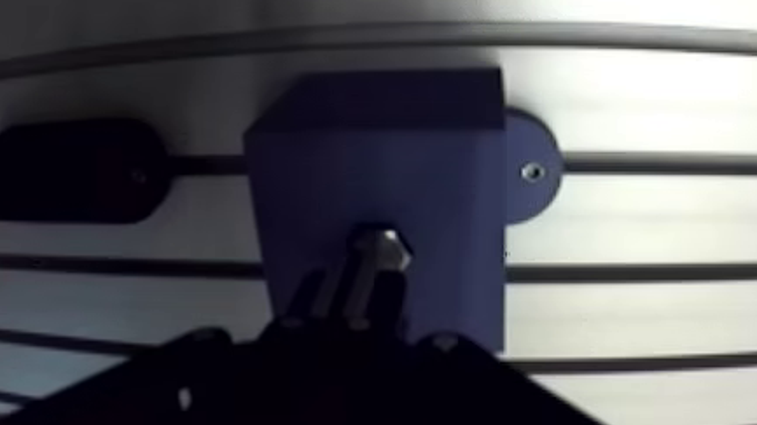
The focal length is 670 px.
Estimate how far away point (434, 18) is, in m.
0.233
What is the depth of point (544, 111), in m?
0.248
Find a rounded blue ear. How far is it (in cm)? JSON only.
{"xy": [532, 174], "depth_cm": 25.3}
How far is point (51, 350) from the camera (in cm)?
31.1
